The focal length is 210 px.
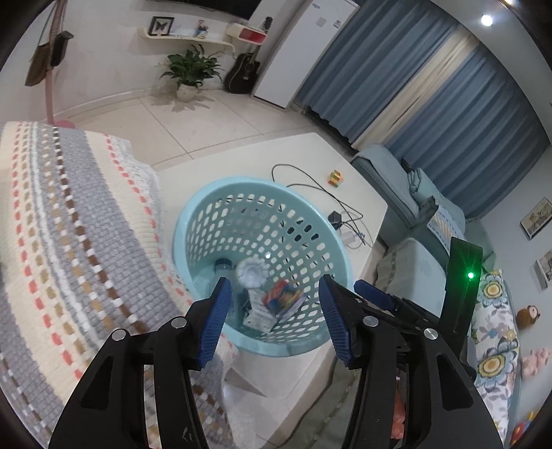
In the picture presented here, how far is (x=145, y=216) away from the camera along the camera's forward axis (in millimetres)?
141

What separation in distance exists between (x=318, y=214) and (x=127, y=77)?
1801mm

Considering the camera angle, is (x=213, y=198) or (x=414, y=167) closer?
(x=213, y=198)

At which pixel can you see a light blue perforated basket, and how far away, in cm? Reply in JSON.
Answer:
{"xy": [241, 181], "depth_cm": 31.1}

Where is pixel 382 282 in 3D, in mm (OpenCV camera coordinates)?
(663, 340, 1202)

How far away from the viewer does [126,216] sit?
0.120 metres

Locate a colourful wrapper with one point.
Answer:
(285, 293)

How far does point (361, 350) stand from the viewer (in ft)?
0.201

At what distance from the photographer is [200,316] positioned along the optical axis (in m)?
0.080

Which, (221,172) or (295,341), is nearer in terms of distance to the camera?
(295,341)

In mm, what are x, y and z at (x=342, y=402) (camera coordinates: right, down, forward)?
(261, 698, 614)

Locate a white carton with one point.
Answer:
[258, 312]

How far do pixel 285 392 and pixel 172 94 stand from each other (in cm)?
217.1

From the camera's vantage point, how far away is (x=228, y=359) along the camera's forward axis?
5.36 inches

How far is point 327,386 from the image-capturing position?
31.16 inches

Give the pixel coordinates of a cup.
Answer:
[250,272]

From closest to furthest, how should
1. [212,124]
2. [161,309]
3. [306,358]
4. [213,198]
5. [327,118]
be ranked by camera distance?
[161,309] → [213,198] → [306,358] → [212,124] → [327,118]

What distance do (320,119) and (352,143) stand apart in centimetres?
54.9

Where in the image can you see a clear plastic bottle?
(222, 268)

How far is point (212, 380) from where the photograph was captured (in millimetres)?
105

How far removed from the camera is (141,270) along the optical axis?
0.106m

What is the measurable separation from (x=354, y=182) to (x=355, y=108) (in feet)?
5.203

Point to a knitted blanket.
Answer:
(69, 241)
